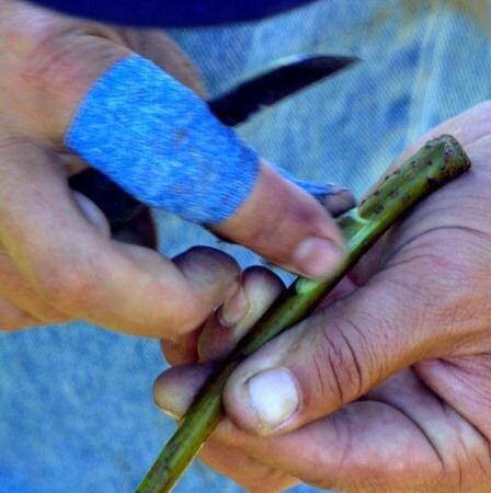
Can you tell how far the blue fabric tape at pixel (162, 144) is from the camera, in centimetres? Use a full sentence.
The camera sees the blue fabric tape at pixel (162, 144) at a depth of 34.7 centimetres.
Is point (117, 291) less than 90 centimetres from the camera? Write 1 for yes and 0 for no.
1
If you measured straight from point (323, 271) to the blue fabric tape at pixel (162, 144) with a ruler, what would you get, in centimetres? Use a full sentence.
The vector from point (323, 271) to the blue fabric tape at pixel (162, 144) has a length of 5.6 centimetres.
